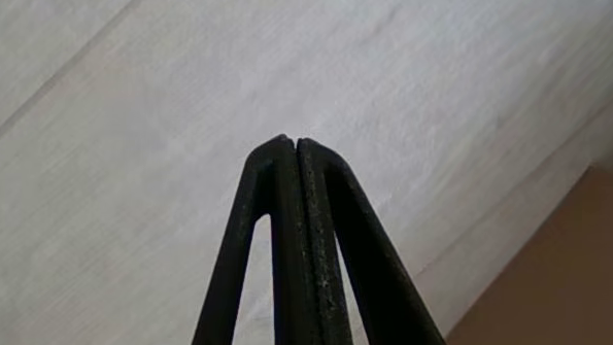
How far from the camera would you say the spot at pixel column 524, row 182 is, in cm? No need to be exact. Estimated at 38 cm.
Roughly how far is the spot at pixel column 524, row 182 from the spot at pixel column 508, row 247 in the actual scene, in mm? Looks like 39 mm.
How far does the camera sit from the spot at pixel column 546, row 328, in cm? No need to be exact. Somewhere near 35 cm.
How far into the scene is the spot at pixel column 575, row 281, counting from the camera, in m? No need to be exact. Around 0.36 m.
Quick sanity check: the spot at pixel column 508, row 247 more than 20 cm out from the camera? Yes
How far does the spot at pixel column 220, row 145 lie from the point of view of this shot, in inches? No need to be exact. I'd say 13 in.
